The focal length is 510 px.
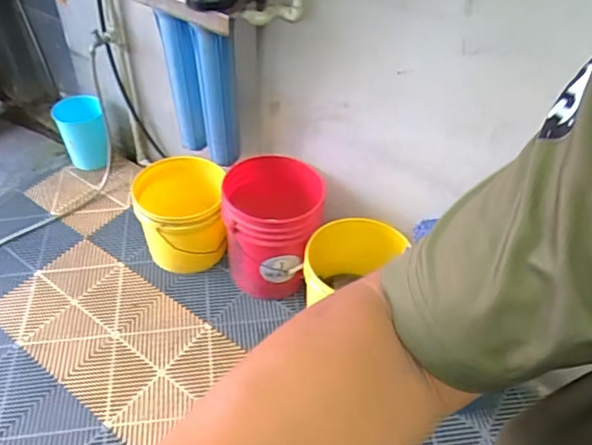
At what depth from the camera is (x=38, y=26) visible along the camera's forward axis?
2.483 metres

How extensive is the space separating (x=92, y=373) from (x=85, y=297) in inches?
11.83

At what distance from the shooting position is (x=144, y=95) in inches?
76.20

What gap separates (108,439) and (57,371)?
272mm

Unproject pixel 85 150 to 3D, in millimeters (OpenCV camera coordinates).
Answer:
(-867, -296, 2060)

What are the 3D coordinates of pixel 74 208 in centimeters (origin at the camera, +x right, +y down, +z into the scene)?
(-88.8, -5.4, 200.2)

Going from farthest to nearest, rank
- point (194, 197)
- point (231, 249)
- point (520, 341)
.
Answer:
point (194, 197), point (231, 249), point (520, 341)

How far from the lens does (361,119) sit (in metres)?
1.290

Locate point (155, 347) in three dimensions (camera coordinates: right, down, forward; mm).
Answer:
(-421, 373, 1509)

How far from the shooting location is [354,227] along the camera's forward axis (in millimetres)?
1471

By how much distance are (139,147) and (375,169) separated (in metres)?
1.198

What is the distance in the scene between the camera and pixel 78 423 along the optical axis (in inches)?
52.73

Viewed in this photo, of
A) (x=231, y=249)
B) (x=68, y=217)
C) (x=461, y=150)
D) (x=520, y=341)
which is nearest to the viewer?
(x=520, y=341)

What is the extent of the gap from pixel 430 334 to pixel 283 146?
4.404 ft

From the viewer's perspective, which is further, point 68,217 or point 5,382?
point 68,217

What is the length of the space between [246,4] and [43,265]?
113.1 cm

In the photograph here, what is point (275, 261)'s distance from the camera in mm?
1520

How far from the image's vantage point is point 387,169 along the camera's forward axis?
1.387 m

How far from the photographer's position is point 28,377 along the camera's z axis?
4.686 feet

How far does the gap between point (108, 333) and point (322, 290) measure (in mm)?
684

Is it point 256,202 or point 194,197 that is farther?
point 194,197

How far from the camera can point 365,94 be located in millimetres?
1239
